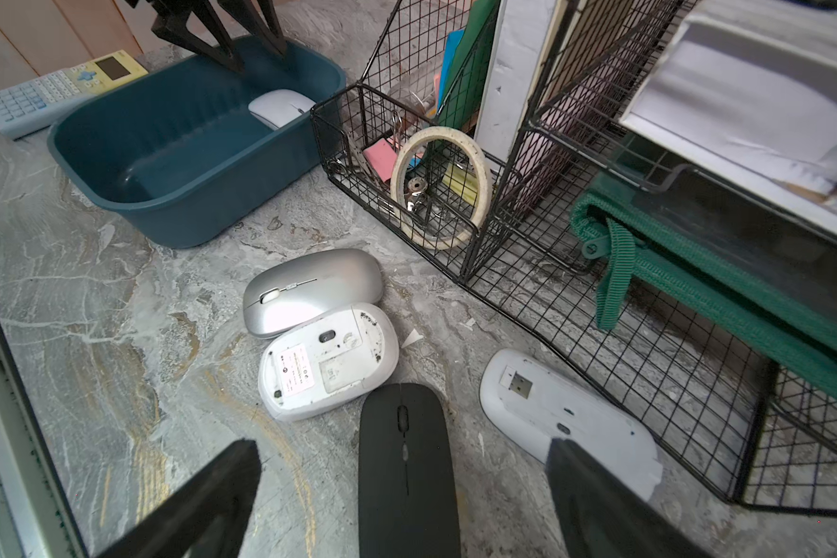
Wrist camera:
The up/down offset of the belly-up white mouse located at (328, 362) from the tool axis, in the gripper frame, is 6 cm down.
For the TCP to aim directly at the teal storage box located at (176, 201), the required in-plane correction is 18 cm left and 3 cm up.
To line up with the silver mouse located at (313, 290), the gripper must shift left.
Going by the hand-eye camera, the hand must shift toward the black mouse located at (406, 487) down.
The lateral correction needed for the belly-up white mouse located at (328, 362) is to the left.
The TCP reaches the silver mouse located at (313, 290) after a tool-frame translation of 7 cm left, 3 cm down and 15 cm forward.
